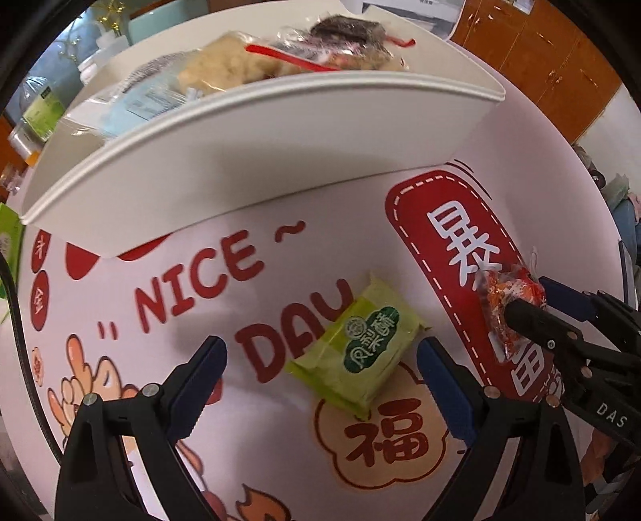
- depth to the spot at pixel (295, 156): 11.8 cm
- distance camera to the spot at pixel (235, 243): 14.6 cm
- estimated 3D distance, the spot at pixel (483, 105) to the spot at pixel (235, 243): 17.9 cm
- the spot at pixel (483, 105) range from camera: 9.8 cm
- the spot at pixel (385, 154) camera range: 13.9 cm
- shallower of the spot at pixel (283, 361) and the spot at pixel (512, 144): The spot at pixel (283, 361)
- measured depth of the spot at pixel (301, 212): 15.4 cm
- the spot at pixel (301, 212) to the spot at pixel (283, 361) straight line: 9.1 cm
